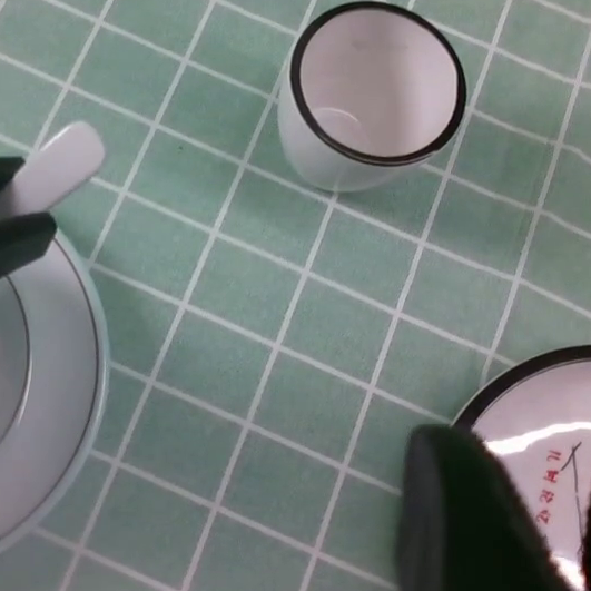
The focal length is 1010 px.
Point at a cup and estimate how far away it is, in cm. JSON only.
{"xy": [374, 78], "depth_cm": 47.2}
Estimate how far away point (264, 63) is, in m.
0.516
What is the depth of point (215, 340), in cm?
47.0
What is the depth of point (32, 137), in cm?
48.8
